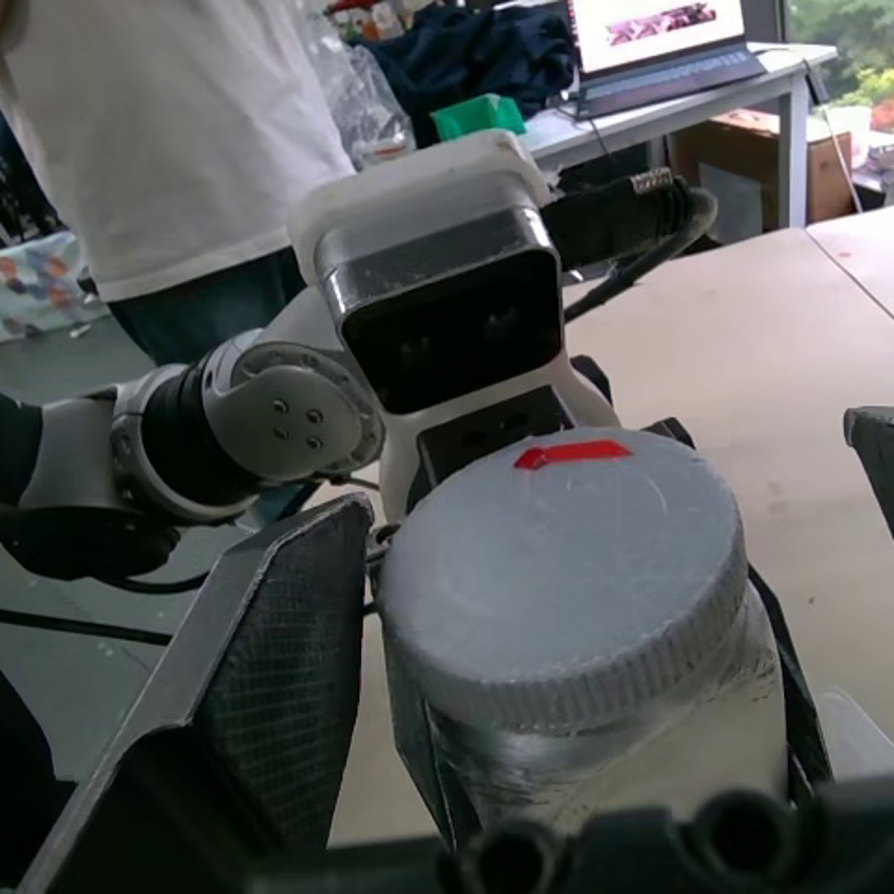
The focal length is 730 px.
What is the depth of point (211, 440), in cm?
26.8
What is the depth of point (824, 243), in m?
0.561
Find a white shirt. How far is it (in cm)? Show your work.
Position in the image: (177, 131)
Edge pixels: (32, 166), (309, 66)
Apparent size = sqrt((309 - 32)^2 + (166 - 66)^2) = 294 px
Physical size ≈ 39.7 cm
Depth = focal length * physical size / apparent size = 730 * 39.7 / 294 = 98.6 cm
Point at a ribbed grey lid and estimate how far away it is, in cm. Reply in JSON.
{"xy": [563, 561], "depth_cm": 8.6}
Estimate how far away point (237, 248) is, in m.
1.002
